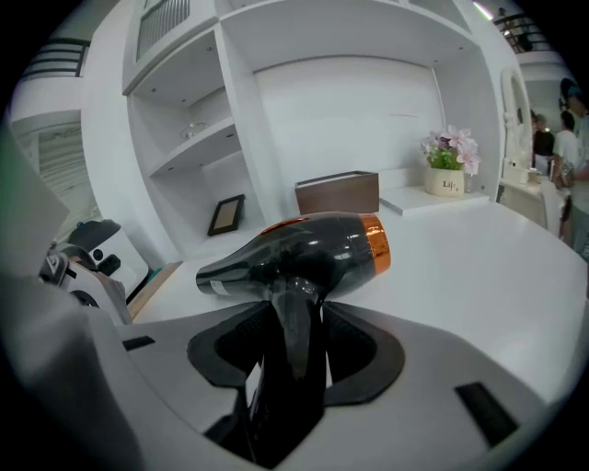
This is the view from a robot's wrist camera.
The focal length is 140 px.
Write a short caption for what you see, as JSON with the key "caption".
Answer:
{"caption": "A white desk with built-in shelves in an indoor space, with people in the background"}
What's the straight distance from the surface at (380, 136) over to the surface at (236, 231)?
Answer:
572 millimetres
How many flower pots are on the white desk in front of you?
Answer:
There is one flower pot on the desk.
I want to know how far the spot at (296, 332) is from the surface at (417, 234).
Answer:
264 millimetres
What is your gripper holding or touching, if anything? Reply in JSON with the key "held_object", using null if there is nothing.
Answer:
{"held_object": "black hair dryer with an orange metallic band"}
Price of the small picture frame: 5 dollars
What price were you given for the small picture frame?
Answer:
The small picture frame's price is 5 dollars.
